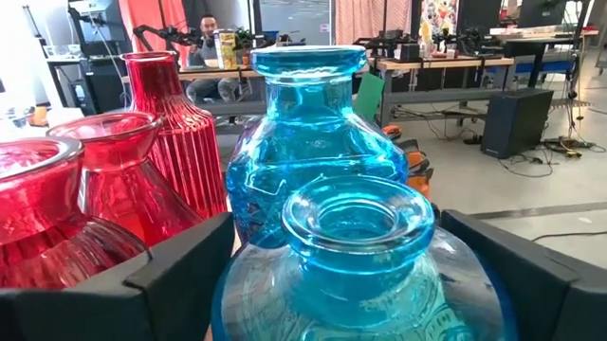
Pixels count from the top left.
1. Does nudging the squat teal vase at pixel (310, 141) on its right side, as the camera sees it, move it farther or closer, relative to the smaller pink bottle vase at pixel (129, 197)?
closer
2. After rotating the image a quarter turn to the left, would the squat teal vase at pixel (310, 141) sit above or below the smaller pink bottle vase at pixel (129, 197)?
above
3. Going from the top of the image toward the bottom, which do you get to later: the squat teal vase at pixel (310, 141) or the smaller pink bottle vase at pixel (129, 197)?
the smaller pink bottle vase
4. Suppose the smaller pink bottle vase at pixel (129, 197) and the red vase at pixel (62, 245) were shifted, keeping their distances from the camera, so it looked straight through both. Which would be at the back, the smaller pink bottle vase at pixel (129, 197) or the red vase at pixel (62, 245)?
the smaller pink bottle vase
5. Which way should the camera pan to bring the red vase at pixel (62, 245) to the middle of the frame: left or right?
left
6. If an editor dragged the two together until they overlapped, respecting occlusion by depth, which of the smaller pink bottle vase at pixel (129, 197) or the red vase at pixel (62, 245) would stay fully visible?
the red vase
